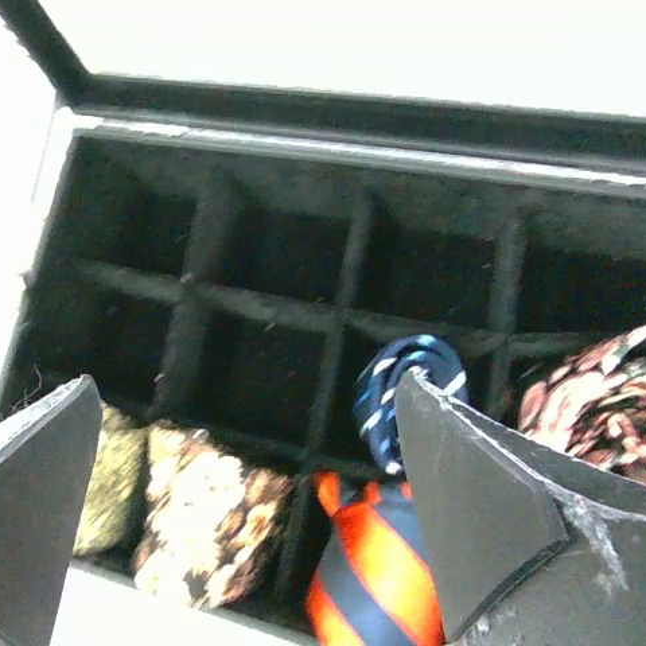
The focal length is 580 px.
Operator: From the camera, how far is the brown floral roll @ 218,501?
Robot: roughly 10.5 inches
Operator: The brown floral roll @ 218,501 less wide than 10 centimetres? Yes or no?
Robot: yes
